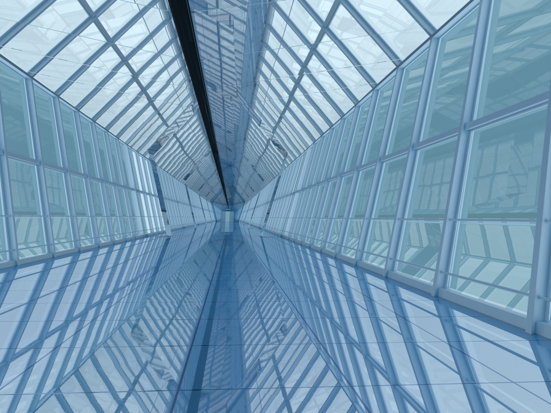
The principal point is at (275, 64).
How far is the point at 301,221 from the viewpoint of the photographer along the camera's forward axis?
1937cm

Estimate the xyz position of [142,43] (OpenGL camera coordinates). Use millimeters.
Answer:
(-2226, 357, -7614)

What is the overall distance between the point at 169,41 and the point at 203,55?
0.77m

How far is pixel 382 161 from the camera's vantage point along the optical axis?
10345 mm

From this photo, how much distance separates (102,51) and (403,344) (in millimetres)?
7011

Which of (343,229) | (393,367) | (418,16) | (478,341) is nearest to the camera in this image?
(393,367)

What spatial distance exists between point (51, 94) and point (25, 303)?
31.7 feet

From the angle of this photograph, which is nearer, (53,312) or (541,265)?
(541,265)

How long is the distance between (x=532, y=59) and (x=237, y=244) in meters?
37.6

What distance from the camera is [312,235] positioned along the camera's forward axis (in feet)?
50.6

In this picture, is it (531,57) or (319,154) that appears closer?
(319,154)

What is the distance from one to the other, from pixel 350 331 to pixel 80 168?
95.2ft

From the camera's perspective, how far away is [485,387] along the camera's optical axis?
269cm

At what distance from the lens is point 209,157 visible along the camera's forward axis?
2143cm

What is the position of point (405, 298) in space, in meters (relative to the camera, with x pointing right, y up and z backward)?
(1.63, -2.92, -5.69)

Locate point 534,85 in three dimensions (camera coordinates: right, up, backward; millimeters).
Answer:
(23597, -1882, -41578)

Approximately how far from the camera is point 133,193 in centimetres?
2287

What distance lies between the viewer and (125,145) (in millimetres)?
23564

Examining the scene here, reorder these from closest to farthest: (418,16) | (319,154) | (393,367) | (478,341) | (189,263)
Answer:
(393,367) < (478,341) < (418,16) < (189,263) < (319,154)

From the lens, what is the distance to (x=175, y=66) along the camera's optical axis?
28.0ft

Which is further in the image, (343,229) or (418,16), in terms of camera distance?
(343,229)

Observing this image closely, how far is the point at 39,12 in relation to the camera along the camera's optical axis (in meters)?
7.23

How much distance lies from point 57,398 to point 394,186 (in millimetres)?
26041
